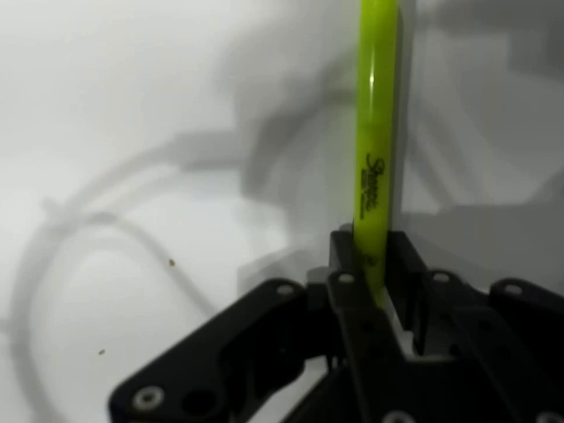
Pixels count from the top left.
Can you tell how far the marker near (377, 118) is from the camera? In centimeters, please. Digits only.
14.6
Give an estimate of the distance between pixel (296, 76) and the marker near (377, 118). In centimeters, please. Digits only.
3.3
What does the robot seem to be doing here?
It seems to be gripping a marker, or about to, over a white surface.
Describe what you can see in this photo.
A black gripper with metal screws reaches in from the bottom, with its jaws around the lower end of a yellow-green Sharpie marker. The surface behind is plain white, with soft grey shadows across it and a couple of small dark specks on the left.
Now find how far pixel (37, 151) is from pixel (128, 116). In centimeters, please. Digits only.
3.9
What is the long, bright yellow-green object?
A Sharpie marker
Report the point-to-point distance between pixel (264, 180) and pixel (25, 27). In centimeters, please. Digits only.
10.0
